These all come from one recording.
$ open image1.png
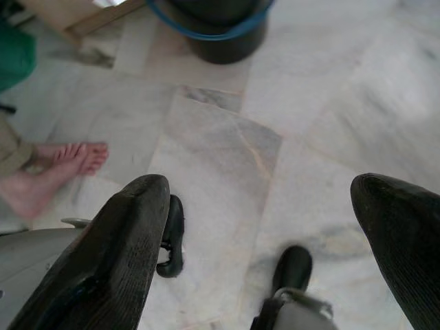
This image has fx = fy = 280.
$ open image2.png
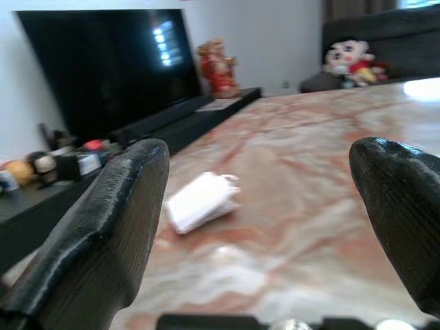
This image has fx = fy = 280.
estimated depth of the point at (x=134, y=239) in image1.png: 7 cm
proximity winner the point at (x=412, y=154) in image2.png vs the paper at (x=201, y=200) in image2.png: The point at (x=412, y=154) in image2.png
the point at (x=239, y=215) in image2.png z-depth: 36 cm
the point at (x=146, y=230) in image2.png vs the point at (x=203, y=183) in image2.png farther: The point at (x=203, y=183) in image2.png
